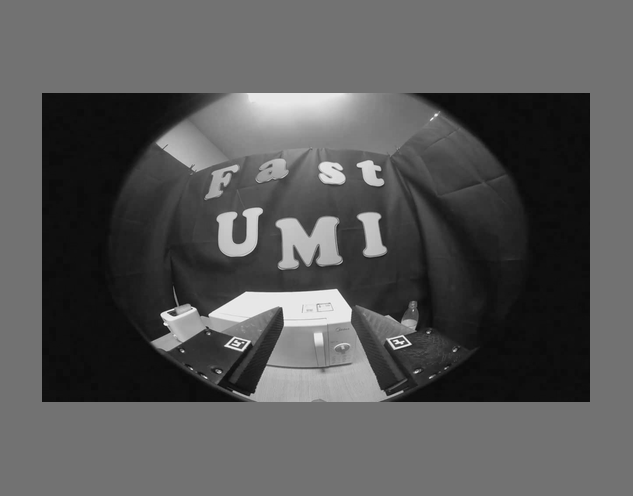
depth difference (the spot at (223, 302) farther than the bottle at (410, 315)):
34 cm
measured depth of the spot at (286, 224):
77 cm
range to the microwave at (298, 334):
26 cm
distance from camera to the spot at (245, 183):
80 cm
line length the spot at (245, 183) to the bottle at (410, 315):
117 cm
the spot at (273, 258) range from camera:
75 cm
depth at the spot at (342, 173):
85 cm
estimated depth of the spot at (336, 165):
85 cm
